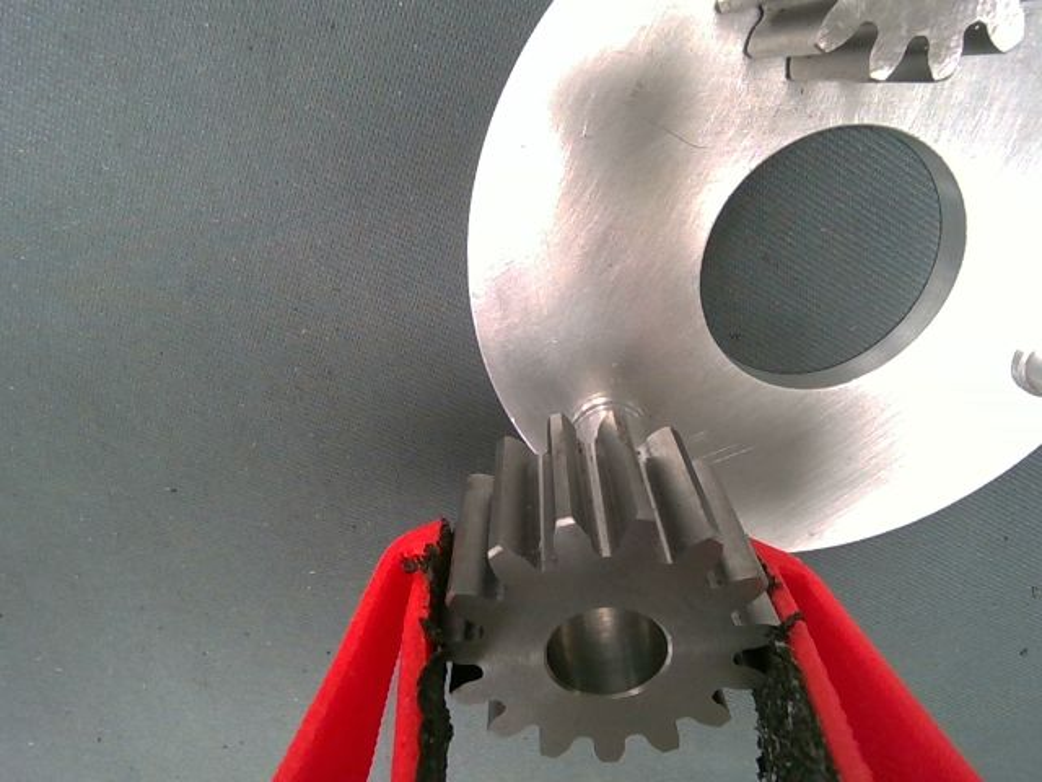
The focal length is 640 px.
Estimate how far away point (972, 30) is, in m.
0.090
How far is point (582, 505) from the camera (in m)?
0.075
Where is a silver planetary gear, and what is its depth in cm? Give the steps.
Position in the image: (609, 603)
Edges: (448, 592), (765, 580)
Size in the image = sqrt((765 - 448)^2 + (592 - 580)^2) = 317 px
Actual size: about 3.6 cm
Depth = focal length * actual size / size in the image = 640 * 3.6 / 317 = 7.3 cm
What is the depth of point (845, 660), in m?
0.068
